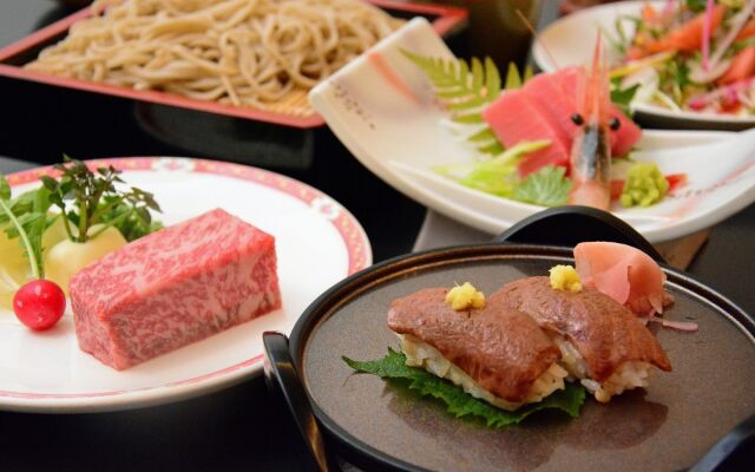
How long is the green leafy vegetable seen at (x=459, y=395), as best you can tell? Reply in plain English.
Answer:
Somewhere around 3.2 inches.
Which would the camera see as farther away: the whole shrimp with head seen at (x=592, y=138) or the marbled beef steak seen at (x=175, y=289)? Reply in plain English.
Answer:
The whole shrimp with head is the farther one.
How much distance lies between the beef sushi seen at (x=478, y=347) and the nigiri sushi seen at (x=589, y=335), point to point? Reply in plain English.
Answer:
Close to 1.4 inches.
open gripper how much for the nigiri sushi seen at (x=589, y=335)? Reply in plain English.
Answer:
Best guess: 1.1 inches.
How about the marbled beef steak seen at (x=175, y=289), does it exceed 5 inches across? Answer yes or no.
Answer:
No.
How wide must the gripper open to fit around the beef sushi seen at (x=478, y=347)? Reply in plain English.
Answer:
About 1.2 inches.
